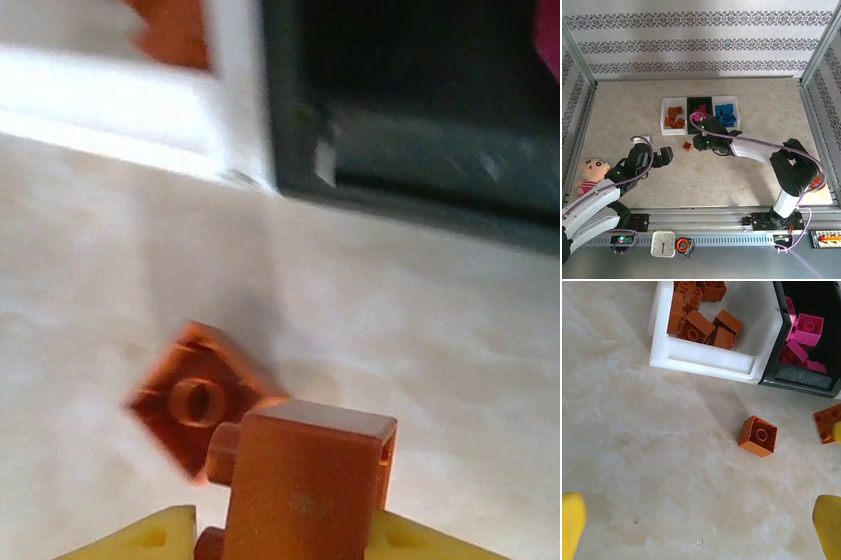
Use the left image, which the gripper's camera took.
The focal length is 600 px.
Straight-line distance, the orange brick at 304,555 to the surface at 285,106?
9.6 centimetres
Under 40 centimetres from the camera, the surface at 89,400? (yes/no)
yes
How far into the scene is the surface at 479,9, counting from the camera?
17.3 centimetres
